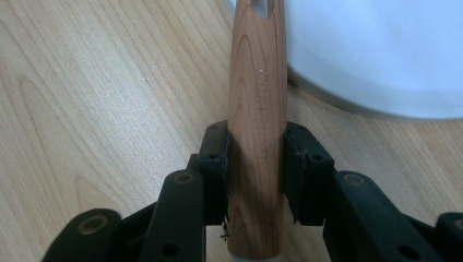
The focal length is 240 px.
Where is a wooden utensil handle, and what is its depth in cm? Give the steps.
Location: (258, 69)
Edge pixels: (229, 128), (283, 130)
Span in pixels = sqrt((283 - 229)**2 + (130 - 128)**2) = 54 px
Real span ~ 2.1 cm
Depth = focal length * real span / span in pixels = 240 * 2.1 / 54 = 9.3 cm
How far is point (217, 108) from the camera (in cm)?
11.9
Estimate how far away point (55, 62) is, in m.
0.120
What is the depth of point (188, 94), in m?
0.119
